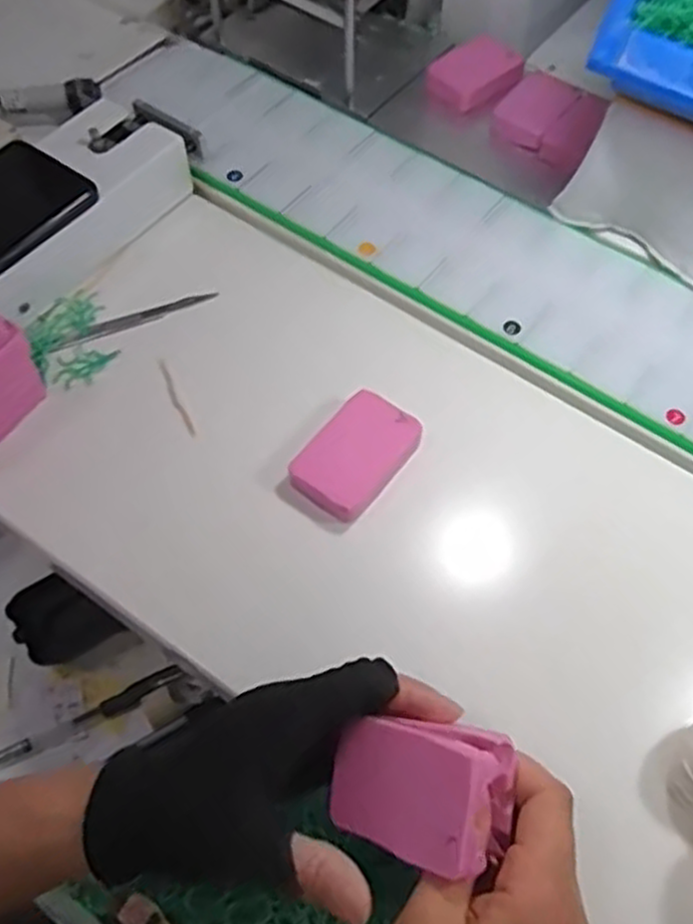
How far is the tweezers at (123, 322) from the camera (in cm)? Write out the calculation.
Edges: (53, 344), (219, 293)
Actual size across the view ≈ 11.1 cm
Size in pixels = sqrt((219 - 53)^2 + (344 - 293)^2) = 174 px
Focal length ≈ 770 px
Distance = focal length * actual size / size in pixels = 770 * 11.1 / 174 = 49.1 cm
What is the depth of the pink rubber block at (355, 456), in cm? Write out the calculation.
Edges: (396, 406), (313, 504)
Actual size across the view ≈ 7.2 cm
Size in pixels = sqrt((396 - 313)^2 + (504 - 406)^2) = 128 px
Distance = focal length * actual size / size in pixels = 770 * 7.2 / 128 = 43.3 cm
